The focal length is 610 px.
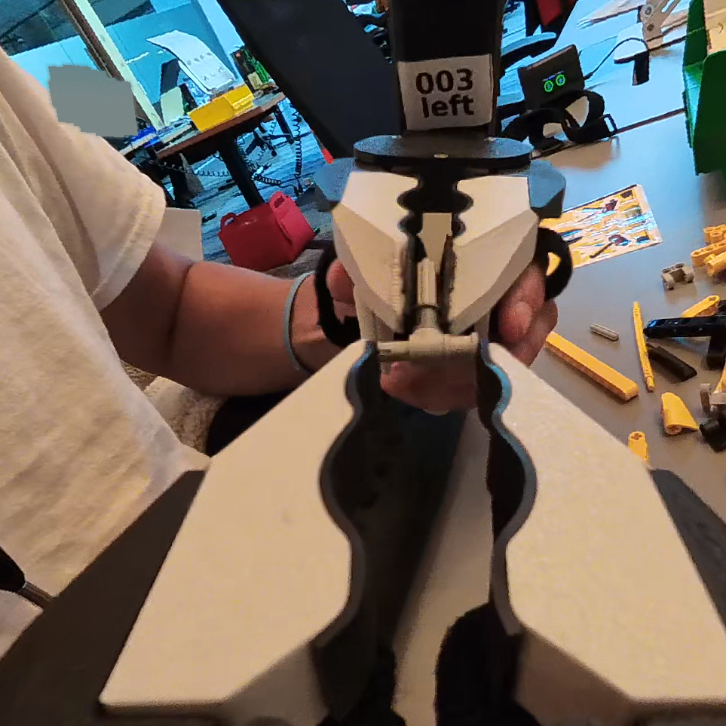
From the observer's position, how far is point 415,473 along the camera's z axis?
30.3 centimetres

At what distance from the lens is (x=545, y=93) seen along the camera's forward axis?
2.730ft

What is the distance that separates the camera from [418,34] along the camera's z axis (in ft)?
0.82

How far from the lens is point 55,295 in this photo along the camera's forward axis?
328 millimetres

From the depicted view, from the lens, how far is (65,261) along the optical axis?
358 millimetres

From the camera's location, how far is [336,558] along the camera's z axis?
0.08m

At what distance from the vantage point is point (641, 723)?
5.6 cm

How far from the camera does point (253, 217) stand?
11.312 feet

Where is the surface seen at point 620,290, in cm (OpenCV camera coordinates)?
(17.4, -4.7, 39.0)

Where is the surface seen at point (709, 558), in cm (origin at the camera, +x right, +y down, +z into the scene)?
(4.5, 2.5, 7.2)

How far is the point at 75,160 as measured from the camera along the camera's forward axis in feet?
1.30
